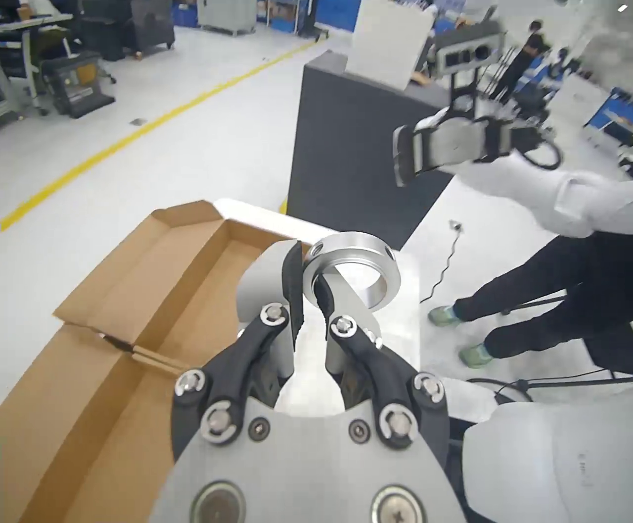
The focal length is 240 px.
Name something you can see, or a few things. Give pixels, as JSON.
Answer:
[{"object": "metal collar", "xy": [351, 270]}]

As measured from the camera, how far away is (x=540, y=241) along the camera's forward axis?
82.24 inches

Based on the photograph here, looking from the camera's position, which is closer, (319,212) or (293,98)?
(319,212)

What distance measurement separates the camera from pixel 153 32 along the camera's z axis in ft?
9.45

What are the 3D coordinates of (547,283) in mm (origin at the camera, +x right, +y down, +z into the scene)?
(927, 72, 860)

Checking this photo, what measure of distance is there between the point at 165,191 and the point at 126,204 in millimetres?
256

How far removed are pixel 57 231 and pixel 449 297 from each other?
96.28 inches

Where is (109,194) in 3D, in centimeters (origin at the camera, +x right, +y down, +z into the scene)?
(-133.0, -46.7, 151.2)

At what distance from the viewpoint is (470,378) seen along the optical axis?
1.22m

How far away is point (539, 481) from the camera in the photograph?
0.913ft

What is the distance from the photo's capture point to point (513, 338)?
3.505 ft

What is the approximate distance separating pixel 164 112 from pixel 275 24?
4831 millimetres

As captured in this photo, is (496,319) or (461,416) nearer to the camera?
(461,416)

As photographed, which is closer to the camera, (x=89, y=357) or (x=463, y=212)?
(x=89, y=357)

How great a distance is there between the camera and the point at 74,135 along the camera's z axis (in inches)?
70.47

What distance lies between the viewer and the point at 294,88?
10.609ft

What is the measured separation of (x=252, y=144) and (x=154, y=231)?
6.265ft

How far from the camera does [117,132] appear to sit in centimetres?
191.2
